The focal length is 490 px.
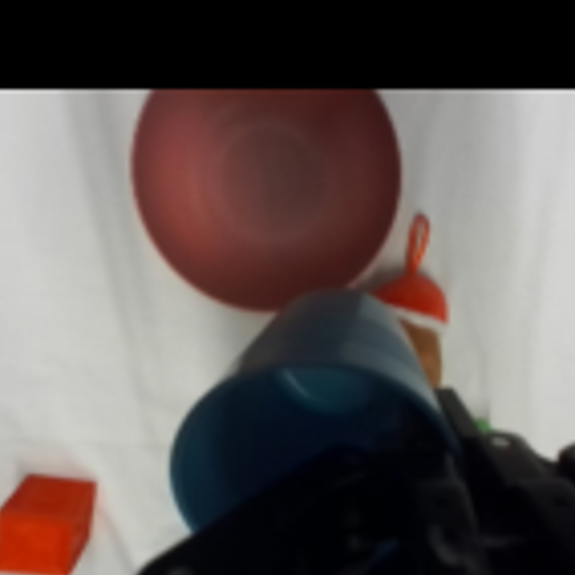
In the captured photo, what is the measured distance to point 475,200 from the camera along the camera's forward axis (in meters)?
0.402

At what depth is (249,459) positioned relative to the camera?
0.519 ft

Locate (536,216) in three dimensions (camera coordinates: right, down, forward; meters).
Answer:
(0.211, -0.061, 0.404)

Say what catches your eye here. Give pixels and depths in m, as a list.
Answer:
- blue cup [309, 419]: 0.191 m
- pink bowl [269, 196]: 0.393 m

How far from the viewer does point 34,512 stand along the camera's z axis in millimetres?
387

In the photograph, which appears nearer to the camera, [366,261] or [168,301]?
[366,261]

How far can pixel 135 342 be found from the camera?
41.5cm

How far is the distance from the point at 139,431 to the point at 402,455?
365 mm

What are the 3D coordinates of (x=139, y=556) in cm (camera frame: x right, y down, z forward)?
(-13.6, 24.8, 44.3)

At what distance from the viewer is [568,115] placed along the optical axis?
393mm

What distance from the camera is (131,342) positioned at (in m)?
0.415

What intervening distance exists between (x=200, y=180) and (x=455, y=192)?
201 mm

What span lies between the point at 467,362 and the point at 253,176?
0.793 feet

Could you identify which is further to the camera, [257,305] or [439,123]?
[439,123]

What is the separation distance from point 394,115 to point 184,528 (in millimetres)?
399

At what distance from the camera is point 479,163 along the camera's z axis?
39.7 centimetres

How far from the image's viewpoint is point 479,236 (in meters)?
0.406

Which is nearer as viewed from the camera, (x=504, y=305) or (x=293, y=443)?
(x=293, y=443)
